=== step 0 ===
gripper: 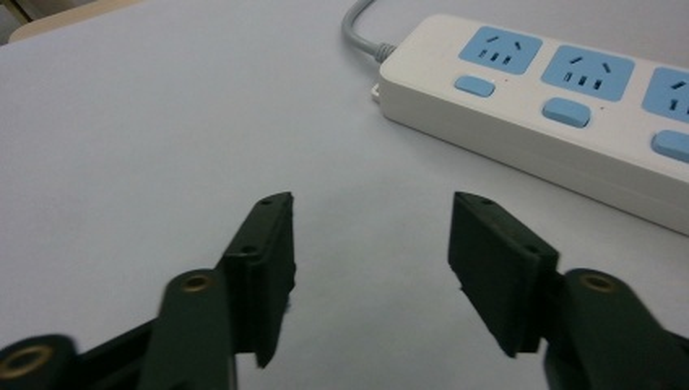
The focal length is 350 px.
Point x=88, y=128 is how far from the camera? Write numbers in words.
Two hundred twenty-nine millimetres.
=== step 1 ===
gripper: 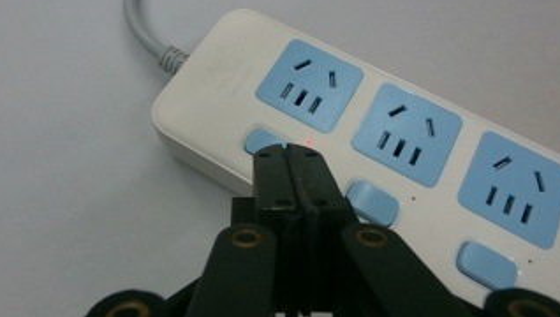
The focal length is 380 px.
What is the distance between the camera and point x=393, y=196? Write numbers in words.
One hundred forty-five millimetres.
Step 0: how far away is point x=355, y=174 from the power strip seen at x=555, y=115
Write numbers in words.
Ninety-six millimetres.
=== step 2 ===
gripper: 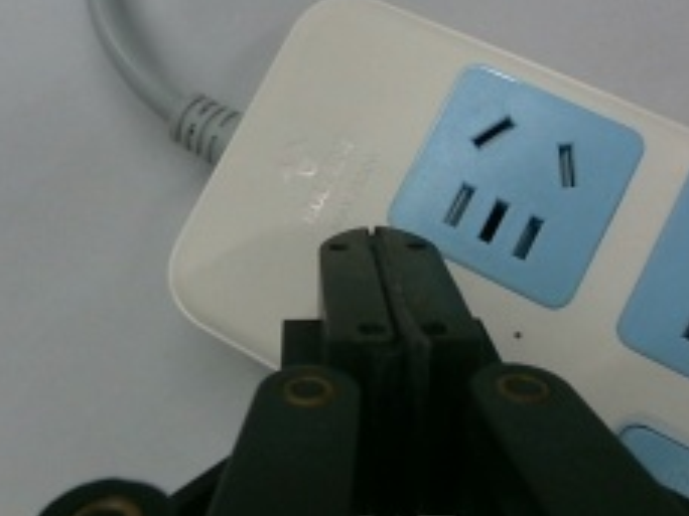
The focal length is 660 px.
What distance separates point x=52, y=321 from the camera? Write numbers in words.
One hundred fifty-four millimetres.
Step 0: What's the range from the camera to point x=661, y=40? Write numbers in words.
Two hundred twenty-five millimetres.
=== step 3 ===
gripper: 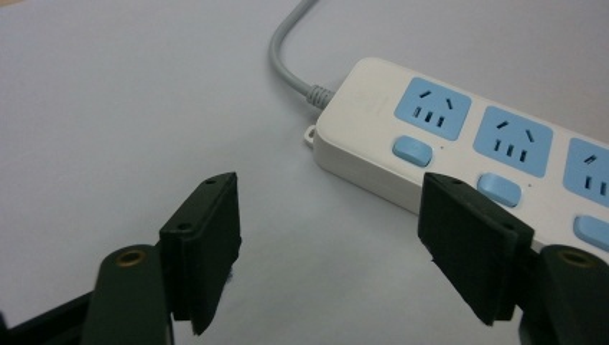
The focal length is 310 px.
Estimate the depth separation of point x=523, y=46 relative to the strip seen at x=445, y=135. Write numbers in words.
Seventy-eight millimetres.
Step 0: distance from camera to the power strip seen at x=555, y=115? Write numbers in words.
One hundred fifty-six millimetres.
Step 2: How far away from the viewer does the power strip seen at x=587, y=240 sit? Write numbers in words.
One hundred seventeen millimetres.
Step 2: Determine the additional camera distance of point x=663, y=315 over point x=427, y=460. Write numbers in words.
Thirty-six millimetres.
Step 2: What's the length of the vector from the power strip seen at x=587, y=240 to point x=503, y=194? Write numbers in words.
Seventeen millimetres.
